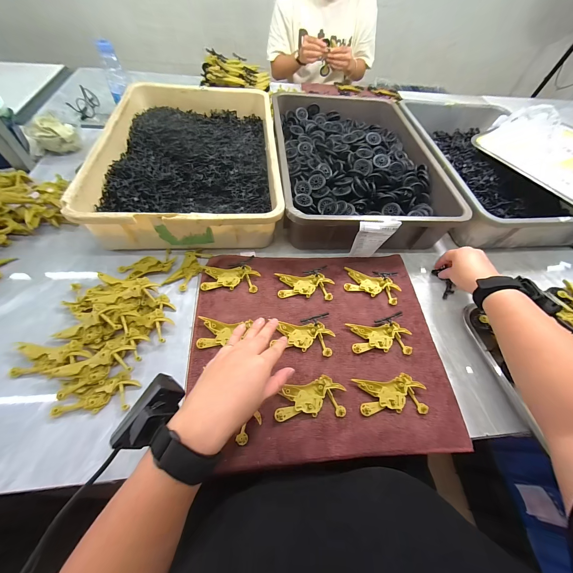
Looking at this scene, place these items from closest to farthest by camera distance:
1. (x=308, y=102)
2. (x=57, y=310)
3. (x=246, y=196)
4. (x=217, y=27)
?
1. (x=57, y=310)
2. (x=246, y=196)
3. (x=308, y=102)
4. (x=217, y=27)

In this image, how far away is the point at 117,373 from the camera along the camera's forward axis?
34.4cm

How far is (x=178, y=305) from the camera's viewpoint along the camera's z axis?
0.416m

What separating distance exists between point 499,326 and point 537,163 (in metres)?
0.529

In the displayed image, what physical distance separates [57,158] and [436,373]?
962mm

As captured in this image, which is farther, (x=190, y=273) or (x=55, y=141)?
(x=55, y=141)

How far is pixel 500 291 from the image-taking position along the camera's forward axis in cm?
35.7

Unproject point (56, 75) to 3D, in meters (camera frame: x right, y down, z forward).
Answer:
(-0.766, -0.702, 0.816)

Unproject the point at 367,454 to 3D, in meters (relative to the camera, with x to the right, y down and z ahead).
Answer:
(0.106, 0.221, 0.321)

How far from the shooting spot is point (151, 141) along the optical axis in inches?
22.17

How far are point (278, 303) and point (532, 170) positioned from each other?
2.309 ft

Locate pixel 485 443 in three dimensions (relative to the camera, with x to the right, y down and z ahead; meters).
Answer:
(0.675, 0.534, 0.829)

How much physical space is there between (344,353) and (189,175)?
48.0 centimetres

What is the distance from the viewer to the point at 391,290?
0.460m

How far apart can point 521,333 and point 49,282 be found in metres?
0.724

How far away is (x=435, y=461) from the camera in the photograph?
96.6 cm

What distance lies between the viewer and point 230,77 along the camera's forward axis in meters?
0.748

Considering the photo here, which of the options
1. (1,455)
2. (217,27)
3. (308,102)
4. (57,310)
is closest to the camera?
(1,455)

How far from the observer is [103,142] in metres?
0.485

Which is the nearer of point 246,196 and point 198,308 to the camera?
point 198,308

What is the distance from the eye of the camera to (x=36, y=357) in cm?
33.8

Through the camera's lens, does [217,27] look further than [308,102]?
Yes

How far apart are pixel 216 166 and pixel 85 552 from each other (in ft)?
1.971
